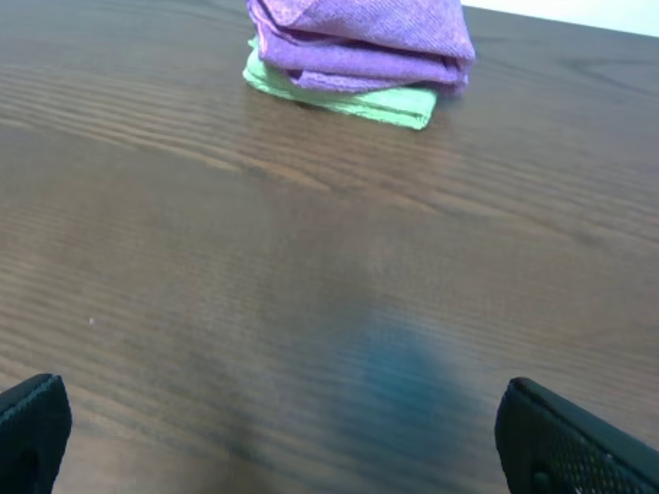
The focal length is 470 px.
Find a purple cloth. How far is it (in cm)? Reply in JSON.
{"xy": [359, 31], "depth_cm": 30.4}
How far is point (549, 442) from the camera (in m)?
0.077
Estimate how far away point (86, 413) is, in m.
0.210
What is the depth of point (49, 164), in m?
0.314
